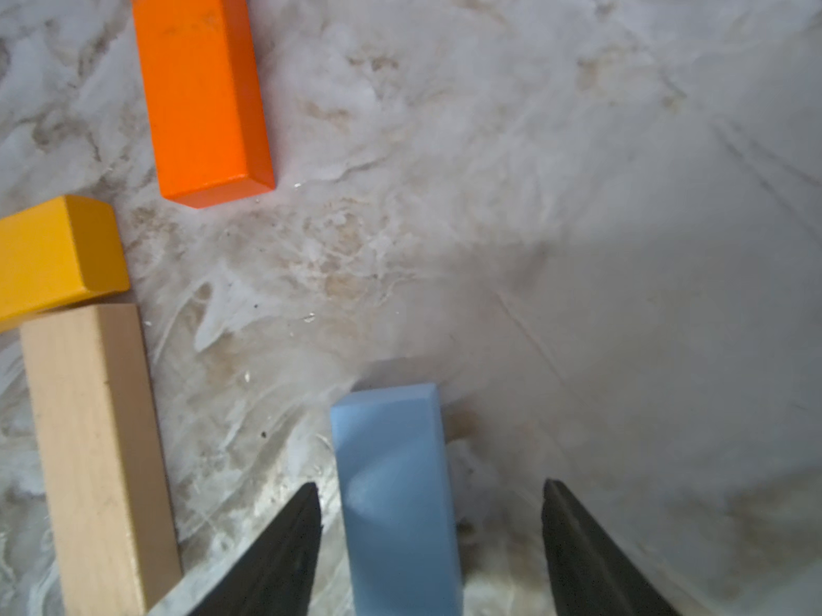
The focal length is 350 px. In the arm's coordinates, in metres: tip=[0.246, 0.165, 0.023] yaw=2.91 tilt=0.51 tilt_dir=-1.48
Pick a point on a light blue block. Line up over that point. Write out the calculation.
Light blue block: at (391, 466)
Spot straight below the gripper: (435, 501)
Error right in the picture: about -0.011 m
Error up in the picture: about 0.011 m
Picture right, in the arm's axes = (cos(yaw), sin(yaw)) = (cos(2.91), sin(2.91)) = (-0.973, 0.230)
Picture up, in the arm's axes = (-sin(yaw), cos(yaw)) = (-0.230, -0.973)
Move = error right * picture right + error up * picture up = -0.011 * (-0.973, 0.230) + 0.011 * (-0.230, -0.973) = (0.008, -0.013) m
Goal = tip + move = (0.246, 0.165) + (0.008, -0.013) = (0.254, 0.152) m
Length of the move = sqrt(0.008^2 + (-0.013)^2) = 0.015 m
Lined up already (within 0.02 m)? 0.015 < 0.02, so yes
